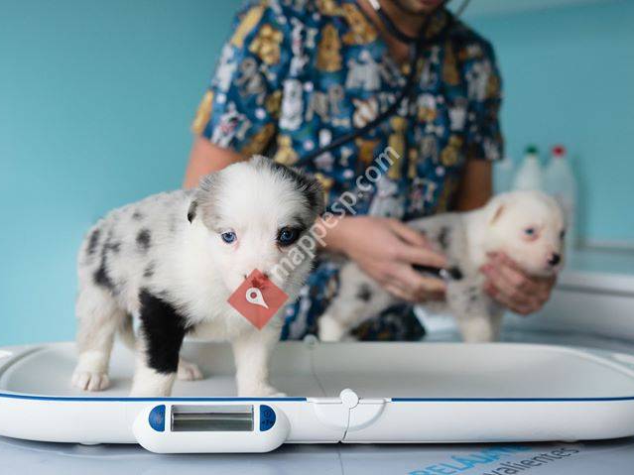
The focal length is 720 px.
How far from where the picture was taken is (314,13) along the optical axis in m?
1.31

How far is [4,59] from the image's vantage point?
1.56m

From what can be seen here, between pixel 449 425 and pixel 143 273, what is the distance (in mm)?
371

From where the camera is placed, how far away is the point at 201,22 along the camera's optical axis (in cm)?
240

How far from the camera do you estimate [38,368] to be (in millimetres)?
927

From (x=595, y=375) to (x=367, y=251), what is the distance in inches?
20.4

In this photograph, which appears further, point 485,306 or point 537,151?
point 537,151

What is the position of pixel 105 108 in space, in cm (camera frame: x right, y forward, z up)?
(-59, 201, 36)

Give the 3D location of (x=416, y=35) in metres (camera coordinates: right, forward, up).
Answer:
(0.19, 1.41, 0.40)

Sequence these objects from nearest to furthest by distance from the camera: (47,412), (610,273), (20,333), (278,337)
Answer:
(47,412)
(278,337)
(20,333)
(610,273)

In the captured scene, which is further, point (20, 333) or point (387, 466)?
point (20, 333)

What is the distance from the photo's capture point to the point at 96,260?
2.90 feet

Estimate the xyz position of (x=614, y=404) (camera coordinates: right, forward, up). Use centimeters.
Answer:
(32, 77, -18)

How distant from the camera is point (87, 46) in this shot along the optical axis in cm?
194

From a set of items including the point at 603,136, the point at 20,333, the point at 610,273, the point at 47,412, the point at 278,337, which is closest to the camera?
the point at 47,412

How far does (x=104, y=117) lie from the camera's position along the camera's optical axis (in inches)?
79.0

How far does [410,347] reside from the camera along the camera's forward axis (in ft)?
3.52

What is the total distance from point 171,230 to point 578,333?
1274 mm

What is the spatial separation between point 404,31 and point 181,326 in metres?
0.85

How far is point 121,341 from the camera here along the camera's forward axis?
38.9 inches

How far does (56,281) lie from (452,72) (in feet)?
2.98

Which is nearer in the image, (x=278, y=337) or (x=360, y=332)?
(x=278, y=337)

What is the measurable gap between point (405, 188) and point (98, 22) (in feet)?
3.44
